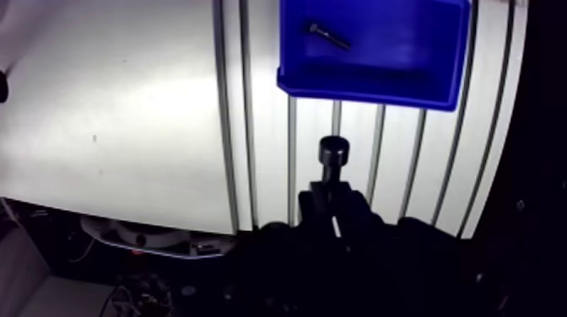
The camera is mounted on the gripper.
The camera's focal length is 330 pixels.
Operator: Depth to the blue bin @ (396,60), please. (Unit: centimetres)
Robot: 31.2
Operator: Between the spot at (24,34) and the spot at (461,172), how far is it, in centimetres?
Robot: 62.8
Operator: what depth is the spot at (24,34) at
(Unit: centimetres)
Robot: 33.8
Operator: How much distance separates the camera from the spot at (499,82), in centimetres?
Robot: 30.0
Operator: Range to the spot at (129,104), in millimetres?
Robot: 370
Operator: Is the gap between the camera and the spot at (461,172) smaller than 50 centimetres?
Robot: yes
